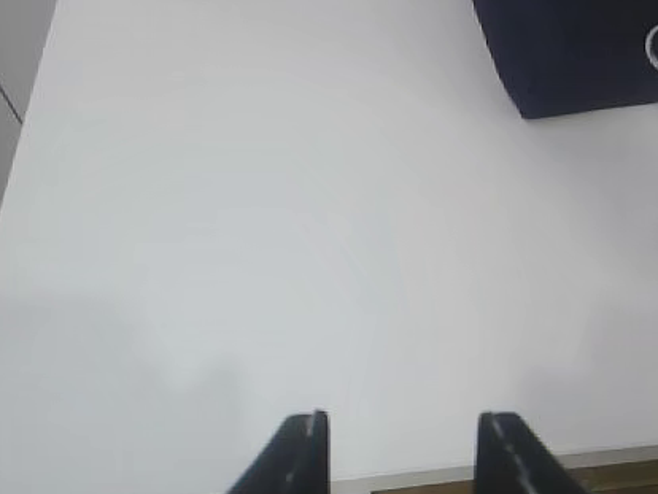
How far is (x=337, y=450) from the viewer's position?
13.50 inches

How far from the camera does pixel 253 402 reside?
36.2 cm

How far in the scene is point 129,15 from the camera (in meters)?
0.56

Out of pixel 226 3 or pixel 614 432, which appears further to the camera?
pixel 226 3

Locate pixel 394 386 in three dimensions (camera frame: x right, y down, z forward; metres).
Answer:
(0.030, 0.064, 0.357)

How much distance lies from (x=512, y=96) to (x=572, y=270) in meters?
0.11

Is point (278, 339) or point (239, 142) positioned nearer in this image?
point (278, 339)

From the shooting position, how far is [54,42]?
552mm

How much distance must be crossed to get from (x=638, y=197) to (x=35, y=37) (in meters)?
0.68

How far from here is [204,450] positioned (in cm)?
35.1

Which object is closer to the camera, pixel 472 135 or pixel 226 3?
pixel 472 135

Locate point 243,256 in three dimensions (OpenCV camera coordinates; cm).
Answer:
(-4.5, 0.5, 41.6)

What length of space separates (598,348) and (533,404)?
1.68 inches

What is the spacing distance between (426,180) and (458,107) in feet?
0.20

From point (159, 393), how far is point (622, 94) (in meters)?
0.29

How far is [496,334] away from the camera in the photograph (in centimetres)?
36.6

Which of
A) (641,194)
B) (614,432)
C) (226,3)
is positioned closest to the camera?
(614,432)

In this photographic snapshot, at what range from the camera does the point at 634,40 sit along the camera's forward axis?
1.354 feet

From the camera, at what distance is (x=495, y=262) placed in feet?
1.29

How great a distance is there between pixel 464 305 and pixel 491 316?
14mm

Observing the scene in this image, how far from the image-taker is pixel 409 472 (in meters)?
0.33

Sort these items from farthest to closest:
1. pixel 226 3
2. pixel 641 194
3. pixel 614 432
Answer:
pixel 226 3 → pixel 641 194 → pixel 614 432

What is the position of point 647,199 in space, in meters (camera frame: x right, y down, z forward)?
(0.168, -0.025, 0.403)
